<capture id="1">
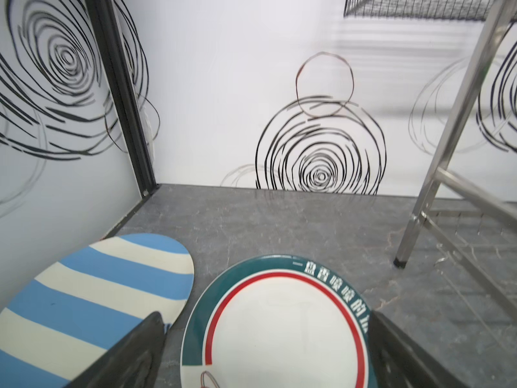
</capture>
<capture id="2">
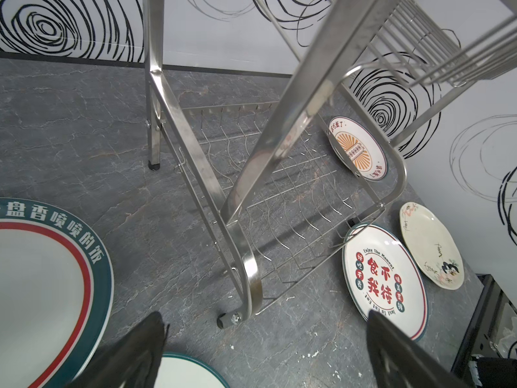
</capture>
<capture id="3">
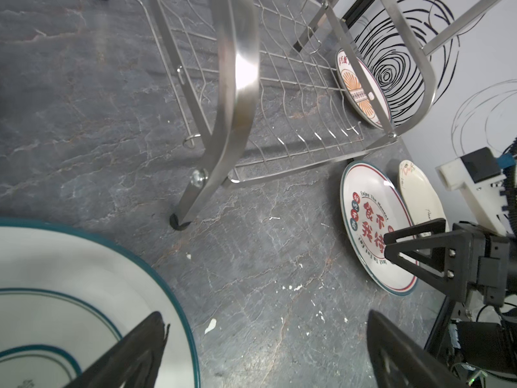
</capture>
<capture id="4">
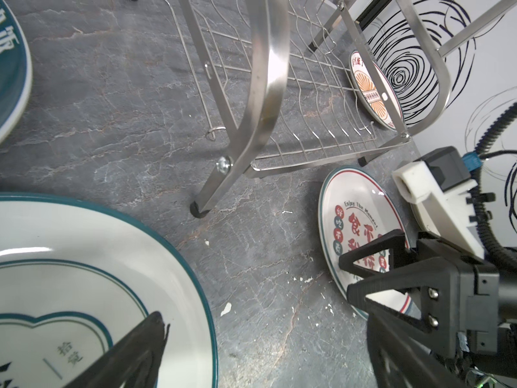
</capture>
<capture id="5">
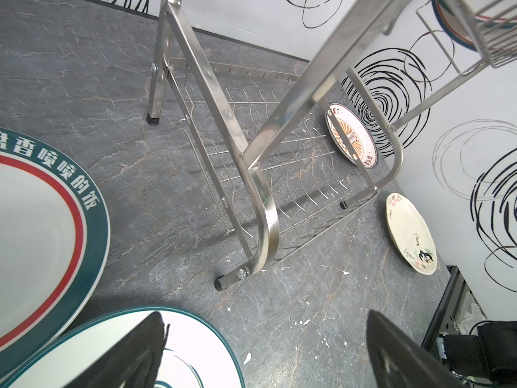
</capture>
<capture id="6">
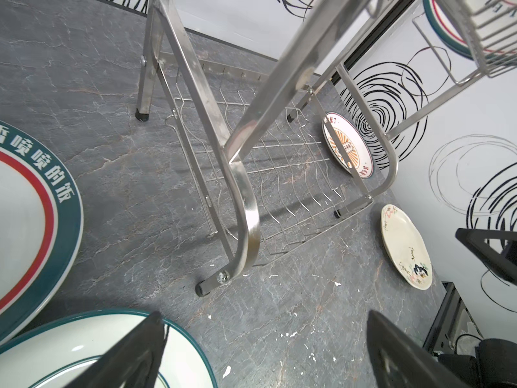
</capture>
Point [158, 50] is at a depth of 9.3 inches.
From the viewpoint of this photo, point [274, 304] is 11.4 inches away.
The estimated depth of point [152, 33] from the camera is 8.6 inches.
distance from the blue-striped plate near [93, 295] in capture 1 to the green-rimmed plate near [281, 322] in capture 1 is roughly 9.1 inches
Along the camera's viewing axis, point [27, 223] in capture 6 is 7.6 inches out.
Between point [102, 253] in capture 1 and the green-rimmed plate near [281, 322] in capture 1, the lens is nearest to the green-rimmed plate near [281, 322] in capture 1.
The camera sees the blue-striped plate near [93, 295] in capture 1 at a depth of 10.7 inches.
